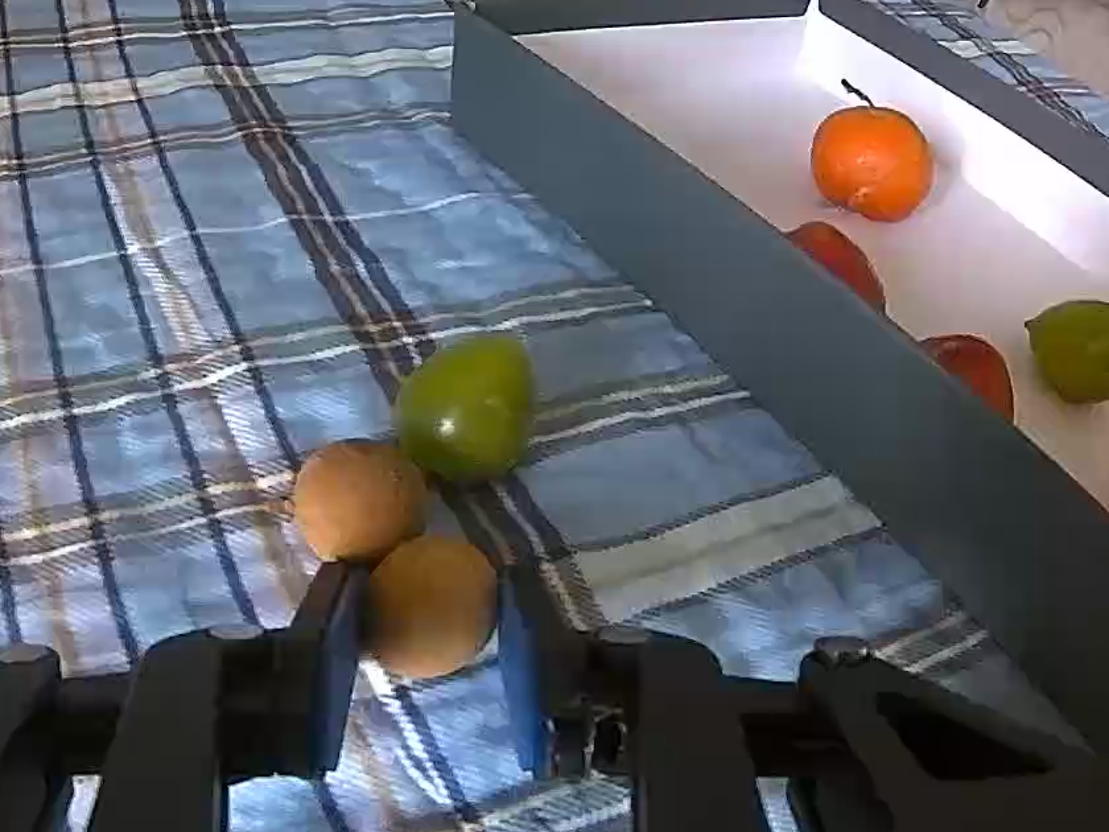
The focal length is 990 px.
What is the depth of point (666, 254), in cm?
23.0
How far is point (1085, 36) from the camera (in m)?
0.865
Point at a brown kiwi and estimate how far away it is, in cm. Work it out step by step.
Pixel: (361, 499)
Edge pixels: (290, 498), (425, 505)
Apparent size = √((425 - 290)² + (505 - 498)²) = 135 px
Physical size ≈ 2.4 cm
Depth = focal length × physical size / apparent size = 990 × 2.4 / 135 = 17.6 cm
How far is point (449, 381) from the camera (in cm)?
18.6
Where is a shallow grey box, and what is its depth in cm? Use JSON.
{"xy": [697, 270], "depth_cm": 22.1}
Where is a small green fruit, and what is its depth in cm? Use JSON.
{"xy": [1087, 349], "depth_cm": 21.2}
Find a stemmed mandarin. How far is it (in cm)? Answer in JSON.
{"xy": [869, 163], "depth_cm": 26.9}
